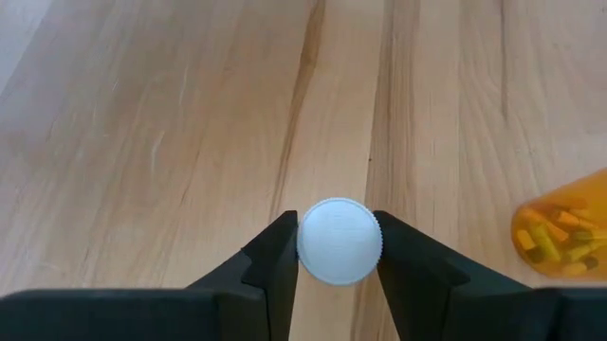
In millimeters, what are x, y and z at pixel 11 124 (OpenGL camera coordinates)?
(-179, 30, -185)

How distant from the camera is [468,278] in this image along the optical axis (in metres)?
0.06

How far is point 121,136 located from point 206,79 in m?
0.06

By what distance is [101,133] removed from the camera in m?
0.18

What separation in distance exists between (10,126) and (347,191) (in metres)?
0.21

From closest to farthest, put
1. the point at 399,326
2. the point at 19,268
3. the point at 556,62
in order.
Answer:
the point at 399,326
the point at 19,268
the point at 556,62

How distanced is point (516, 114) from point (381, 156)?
0.267 feet

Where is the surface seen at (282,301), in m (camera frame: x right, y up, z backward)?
(-0.006, -0.033, -0.077)

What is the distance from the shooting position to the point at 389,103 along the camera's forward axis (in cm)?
17.9

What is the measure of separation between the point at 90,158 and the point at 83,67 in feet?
0.22

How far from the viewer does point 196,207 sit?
0.17 meters

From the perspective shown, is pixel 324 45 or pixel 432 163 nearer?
pixel 432 163

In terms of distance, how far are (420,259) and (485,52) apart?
0.17 m

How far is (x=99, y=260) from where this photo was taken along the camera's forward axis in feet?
0.52

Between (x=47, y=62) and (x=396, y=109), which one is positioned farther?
(x=47, y=62)

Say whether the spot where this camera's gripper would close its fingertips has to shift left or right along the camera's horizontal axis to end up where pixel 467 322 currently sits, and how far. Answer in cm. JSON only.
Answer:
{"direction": "right", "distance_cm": 1.8}

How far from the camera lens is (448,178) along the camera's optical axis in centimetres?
16.1

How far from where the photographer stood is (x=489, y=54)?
0.19 metres

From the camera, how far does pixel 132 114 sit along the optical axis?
0.610ft

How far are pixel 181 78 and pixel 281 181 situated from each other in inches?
3.78

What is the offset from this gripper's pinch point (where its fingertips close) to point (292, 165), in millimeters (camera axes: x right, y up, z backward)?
(-17, 23, -60)

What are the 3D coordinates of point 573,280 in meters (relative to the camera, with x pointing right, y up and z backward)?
(0.120, -0.048, -0.136)

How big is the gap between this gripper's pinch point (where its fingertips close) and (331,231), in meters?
0.02

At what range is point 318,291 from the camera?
145 millimetres

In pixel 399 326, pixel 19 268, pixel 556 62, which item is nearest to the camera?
pixel 399 326

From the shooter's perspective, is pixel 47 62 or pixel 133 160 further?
pixel 47 62

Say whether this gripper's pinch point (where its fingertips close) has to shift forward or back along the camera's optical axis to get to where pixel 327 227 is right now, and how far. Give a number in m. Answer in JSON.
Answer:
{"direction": "back", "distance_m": 0.020}
